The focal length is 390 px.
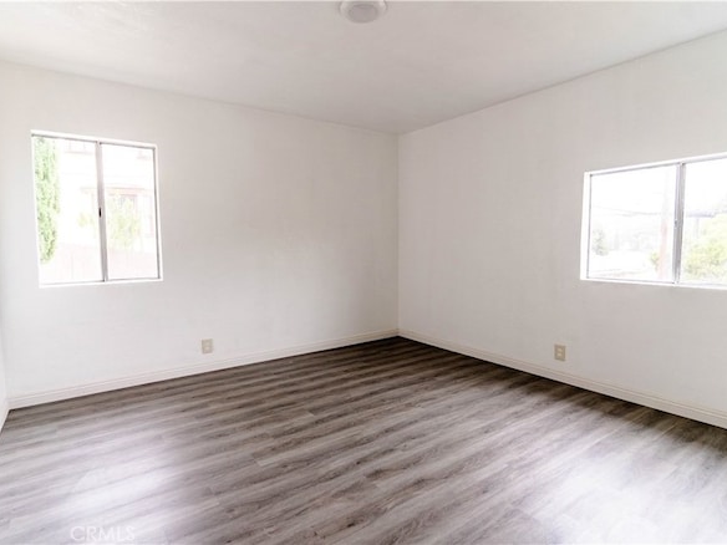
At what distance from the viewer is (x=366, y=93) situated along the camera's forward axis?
138 inches

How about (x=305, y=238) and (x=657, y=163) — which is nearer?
(x=657, y=163)

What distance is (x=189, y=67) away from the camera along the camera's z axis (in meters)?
2.91

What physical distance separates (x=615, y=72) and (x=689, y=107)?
1.94 feet

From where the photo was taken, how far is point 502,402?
3.04 m

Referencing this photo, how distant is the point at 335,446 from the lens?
7.79 feet

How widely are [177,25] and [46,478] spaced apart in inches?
105

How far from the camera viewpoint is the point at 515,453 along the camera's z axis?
91.1 inches

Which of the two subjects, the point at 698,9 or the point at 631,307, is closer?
the point at 698,9

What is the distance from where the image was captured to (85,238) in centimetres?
319

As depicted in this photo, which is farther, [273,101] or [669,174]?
[273,101]

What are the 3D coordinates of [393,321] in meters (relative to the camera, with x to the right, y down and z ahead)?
(0.40, 0.65, 5.15)

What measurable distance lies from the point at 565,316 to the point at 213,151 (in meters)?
3.54

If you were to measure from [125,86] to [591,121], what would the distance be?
3851mm

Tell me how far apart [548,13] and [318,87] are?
181cm

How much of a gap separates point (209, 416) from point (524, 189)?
331cm

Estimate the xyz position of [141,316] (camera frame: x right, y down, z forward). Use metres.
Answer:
(-1.96, 0.39, 3.38)

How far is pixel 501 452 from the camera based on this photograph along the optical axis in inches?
91.6

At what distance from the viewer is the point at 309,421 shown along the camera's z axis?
8.89 feet

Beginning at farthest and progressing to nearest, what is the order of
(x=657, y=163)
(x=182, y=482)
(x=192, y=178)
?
(x=192, y=178) > (x=657, y=163) > (x=182, y=482)

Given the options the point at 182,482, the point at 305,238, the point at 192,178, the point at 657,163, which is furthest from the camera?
the point at 305,238

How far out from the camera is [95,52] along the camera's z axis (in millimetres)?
2649

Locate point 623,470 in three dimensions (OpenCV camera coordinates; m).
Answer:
(1.41, 1.08, 2.15)
